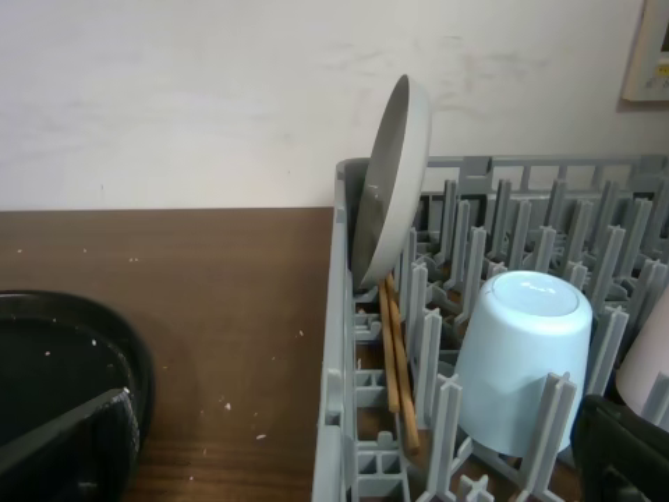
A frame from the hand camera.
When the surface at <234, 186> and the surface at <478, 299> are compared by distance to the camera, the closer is the surface at <478, 299>.
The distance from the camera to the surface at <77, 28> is 0.538 m.
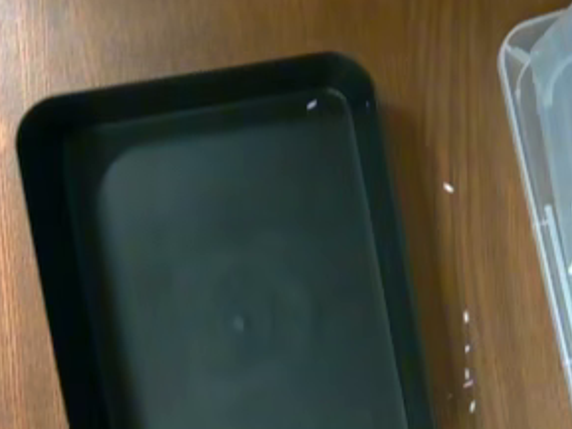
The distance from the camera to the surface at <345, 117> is 0.383 m.
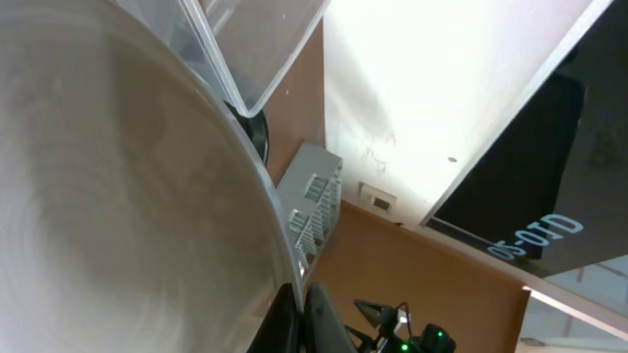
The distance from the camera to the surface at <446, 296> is 1.270 m.
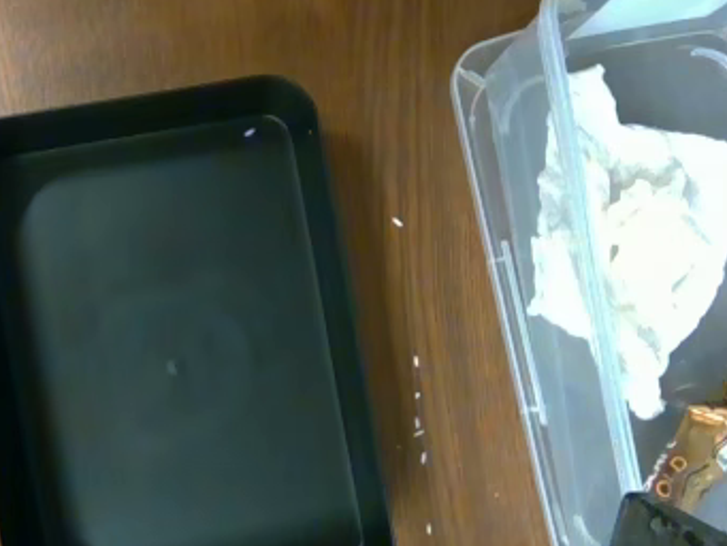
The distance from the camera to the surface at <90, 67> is 0.359 m.
